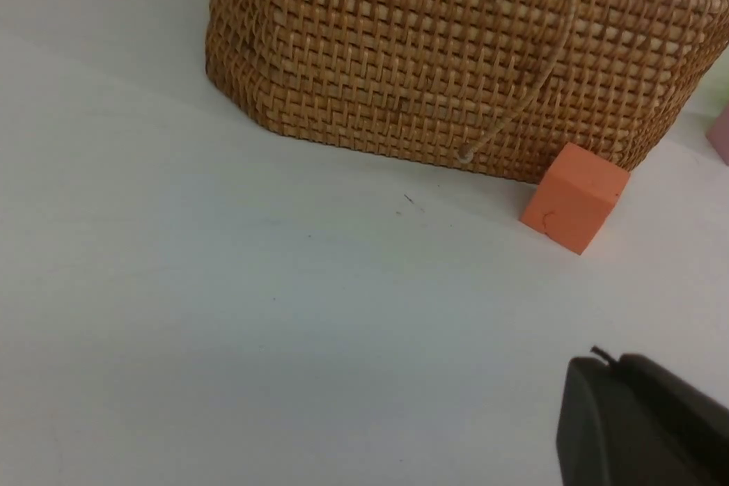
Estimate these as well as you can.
Query: In this picture, how far from the camera is the orange cube at [575, 197] in mm? Don't use digits.
Result: three hundred one millimetres
Query: Can you estimate how wide the orange cube at [575, 197] actually is in mm? Don't use digits.
Result: thirty-five millimetres
